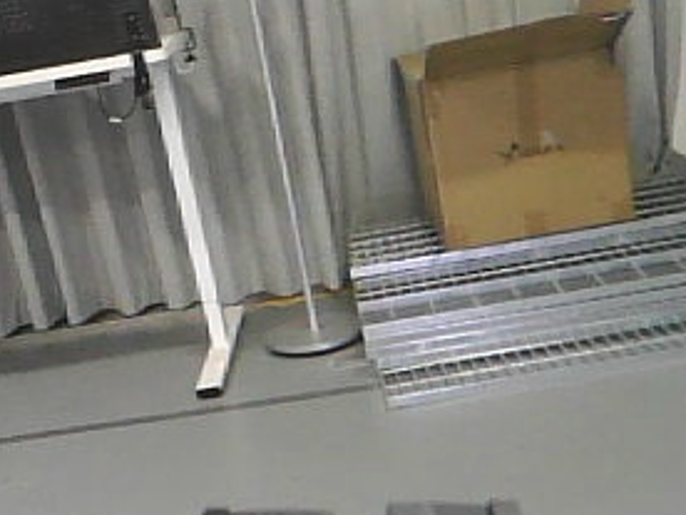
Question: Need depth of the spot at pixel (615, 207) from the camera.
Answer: 3.07 m

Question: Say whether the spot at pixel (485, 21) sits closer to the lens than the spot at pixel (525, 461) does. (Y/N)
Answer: N

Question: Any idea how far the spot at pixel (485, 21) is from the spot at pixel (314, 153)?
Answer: 0.63 m

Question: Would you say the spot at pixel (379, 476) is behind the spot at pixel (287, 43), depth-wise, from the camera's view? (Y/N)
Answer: N

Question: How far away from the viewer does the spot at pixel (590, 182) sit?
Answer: 3.05 m

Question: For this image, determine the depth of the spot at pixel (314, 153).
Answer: 3.55 m

